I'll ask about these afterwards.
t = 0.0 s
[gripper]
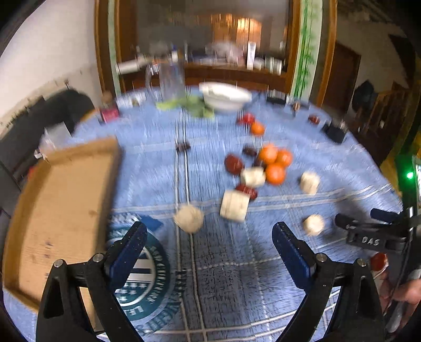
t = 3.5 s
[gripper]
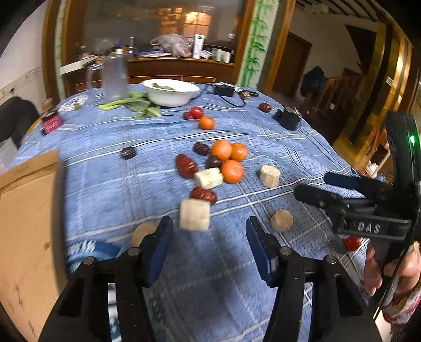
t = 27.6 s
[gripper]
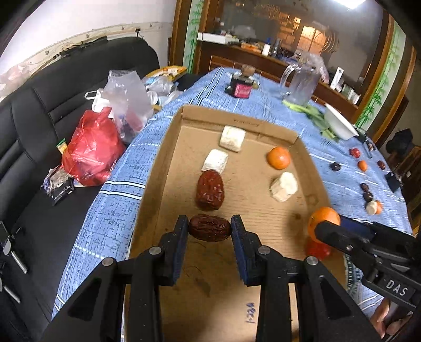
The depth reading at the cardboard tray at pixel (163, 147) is 16.7 centimetres.
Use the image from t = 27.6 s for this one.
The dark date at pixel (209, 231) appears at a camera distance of 10.9 centimetres.
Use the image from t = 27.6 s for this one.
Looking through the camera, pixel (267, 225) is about 16.6 centimetres away.
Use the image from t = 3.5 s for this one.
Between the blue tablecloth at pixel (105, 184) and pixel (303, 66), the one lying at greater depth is pixel (303, 66).
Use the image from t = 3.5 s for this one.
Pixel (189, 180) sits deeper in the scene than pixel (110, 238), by 7.9 centimetres.
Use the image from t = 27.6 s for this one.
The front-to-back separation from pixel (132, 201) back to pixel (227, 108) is 15.2 centimetres.
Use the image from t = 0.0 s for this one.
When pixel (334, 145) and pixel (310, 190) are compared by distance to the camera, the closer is pixel (310, 190).
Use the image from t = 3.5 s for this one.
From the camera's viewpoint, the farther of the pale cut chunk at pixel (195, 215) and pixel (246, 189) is pixel (246, 189).
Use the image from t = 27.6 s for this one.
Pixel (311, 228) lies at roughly 12.6 centimetres from the camera.
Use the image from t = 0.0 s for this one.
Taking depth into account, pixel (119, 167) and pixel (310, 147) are 39.9 centimetres apart.
